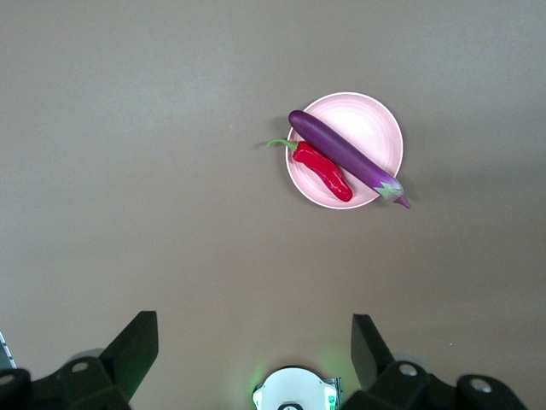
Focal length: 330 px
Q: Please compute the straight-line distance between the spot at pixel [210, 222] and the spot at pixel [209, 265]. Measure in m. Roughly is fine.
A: Around 0.09 m
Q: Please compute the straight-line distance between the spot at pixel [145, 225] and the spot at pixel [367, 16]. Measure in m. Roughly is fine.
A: Around 0.54 m
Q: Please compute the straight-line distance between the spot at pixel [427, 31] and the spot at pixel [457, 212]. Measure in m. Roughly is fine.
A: Around 0.32 m
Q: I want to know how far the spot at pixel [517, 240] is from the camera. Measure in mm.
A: Around 617 mm
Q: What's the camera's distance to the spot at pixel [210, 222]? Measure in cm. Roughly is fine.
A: Around 64 cm
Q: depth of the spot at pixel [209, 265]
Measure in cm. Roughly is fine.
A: Around 67 cm
